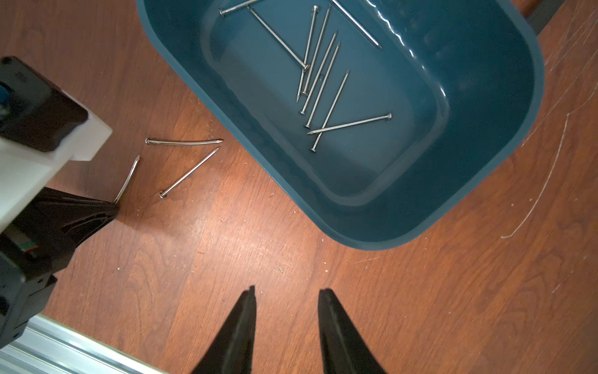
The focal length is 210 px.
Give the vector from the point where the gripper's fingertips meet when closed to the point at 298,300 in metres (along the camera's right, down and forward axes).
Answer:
(0.006, 0.058, 0.116)

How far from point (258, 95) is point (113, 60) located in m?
0.137

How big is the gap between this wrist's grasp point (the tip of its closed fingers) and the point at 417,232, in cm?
8.9

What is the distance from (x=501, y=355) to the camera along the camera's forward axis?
0.684ft

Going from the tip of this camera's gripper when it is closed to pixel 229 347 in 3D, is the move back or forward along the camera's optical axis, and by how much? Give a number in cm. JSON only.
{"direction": "back", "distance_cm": 3.1}

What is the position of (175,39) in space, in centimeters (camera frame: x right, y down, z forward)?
(-8.6, -10.0, 15.4)

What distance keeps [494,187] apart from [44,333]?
0.479m

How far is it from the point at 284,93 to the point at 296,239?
12.6 cm

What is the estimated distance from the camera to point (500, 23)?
4.77 inches

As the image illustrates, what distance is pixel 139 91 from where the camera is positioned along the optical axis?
0.193 m

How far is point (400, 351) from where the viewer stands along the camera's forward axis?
21.3cm

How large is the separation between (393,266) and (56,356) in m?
0.373

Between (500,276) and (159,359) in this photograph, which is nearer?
(500,276)

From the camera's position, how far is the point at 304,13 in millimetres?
177

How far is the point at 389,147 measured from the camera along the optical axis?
0.610 feet

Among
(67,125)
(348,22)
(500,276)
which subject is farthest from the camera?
(500,276)

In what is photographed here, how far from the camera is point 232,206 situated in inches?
7.99

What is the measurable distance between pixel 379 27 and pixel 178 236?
256 millimetres

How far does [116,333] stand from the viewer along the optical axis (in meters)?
0.225

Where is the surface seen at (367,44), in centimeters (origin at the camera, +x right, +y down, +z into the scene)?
(6.4, -11.2, 17.8)

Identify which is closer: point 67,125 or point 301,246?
point 67,125

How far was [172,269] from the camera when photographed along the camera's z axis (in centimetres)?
21.3

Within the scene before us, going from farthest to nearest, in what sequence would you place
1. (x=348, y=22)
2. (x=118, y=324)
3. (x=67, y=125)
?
1. (x=118, y=324)
2. (x=348, y=22)
3. (x=67, y=125)

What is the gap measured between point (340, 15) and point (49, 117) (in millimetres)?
211

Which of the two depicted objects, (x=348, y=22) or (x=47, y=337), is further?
(x=47, y=337)

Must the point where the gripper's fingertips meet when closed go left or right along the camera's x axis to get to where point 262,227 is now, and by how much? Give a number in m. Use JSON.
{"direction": "left", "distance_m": 0.029}

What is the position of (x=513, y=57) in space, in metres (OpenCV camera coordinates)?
(0.133, -0.071, 0.125)
